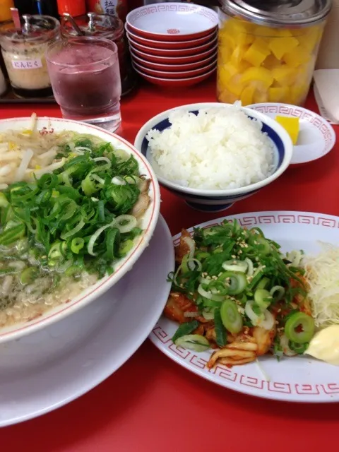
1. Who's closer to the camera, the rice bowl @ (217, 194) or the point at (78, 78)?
the rice bowl @ (217, 194)
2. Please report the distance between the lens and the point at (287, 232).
51.5 cm
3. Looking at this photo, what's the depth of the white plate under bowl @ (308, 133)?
61.2 cm
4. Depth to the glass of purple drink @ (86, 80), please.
60.3 cm
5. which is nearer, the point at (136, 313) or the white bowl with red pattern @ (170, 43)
the point at (136, 313)
